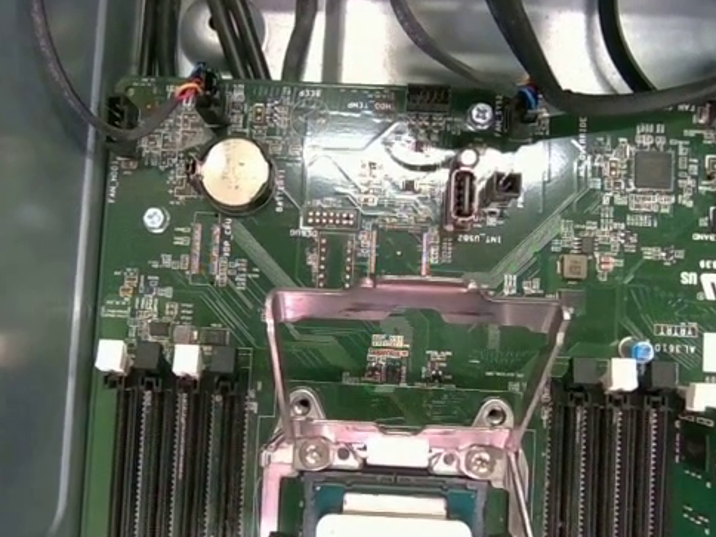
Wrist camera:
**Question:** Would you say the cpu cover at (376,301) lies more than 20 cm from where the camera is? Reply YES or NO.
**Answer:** NO.

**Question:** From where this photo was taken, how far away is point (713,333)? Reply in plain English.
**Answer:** 16.7 cm, roughly.

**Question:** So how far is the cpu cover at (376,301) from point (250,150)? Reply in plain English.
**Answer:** 5.7 cm

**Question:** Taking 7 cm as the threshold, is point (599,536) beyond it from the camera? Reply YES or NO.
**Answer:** YES.

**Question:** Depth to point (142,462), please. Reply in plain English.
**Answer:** Roughly 16.4 cm.

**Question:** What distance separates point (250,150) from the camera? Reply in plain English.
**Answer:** It's roughly 17.1 cm from the lens.

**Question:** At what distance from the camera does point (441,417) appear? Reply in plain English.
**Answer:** I'd estimate 16.6 cm.

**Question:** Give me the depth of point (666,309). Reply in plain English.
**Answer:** The camera is 16.9 cm from point (666,309).

